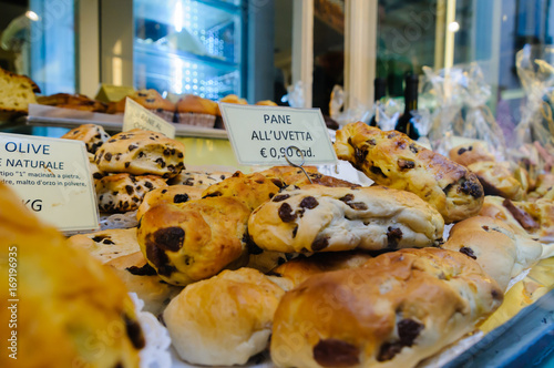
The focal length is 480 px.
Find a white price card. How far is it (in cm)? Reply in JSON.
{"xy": [277, 135], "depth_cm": 40.6}
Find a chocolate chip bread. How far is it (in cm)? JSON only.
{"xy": [344, 220], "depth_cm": 33.2}
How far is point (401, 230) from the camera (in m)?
0.342
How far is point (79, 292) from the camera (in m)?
0.210
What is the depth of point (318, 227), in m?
0.320
